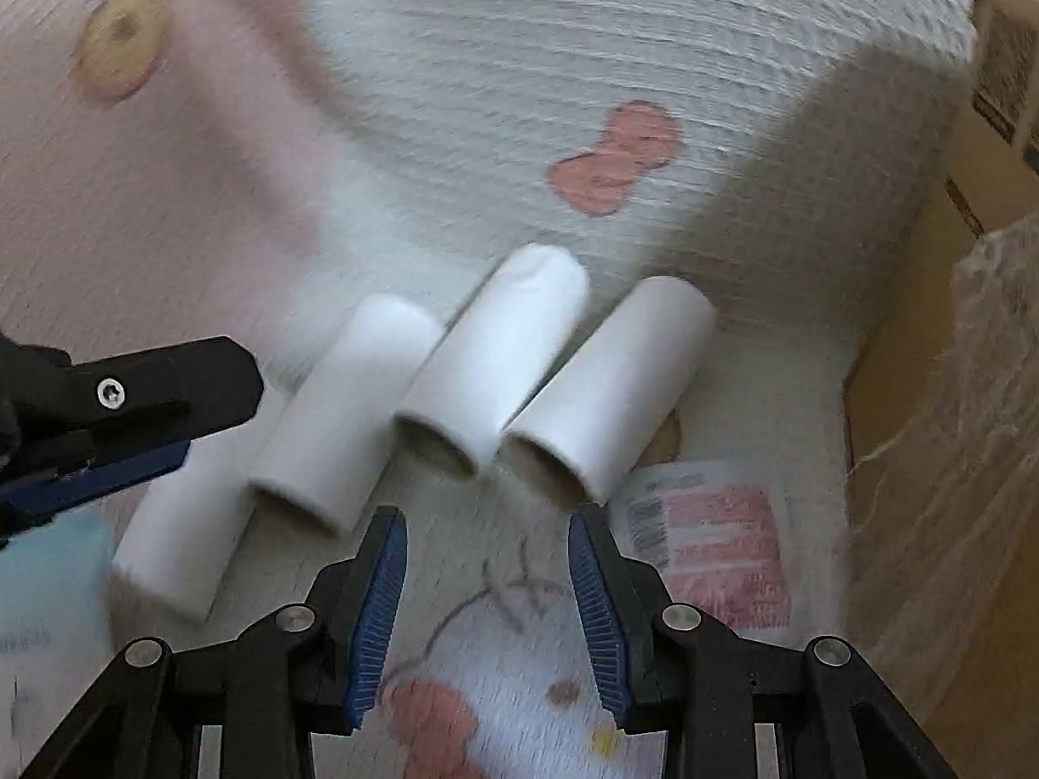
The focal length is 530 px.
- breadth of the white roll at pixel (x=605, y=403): 3.6 cm
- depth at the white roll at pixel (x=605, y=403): 15.8 cm
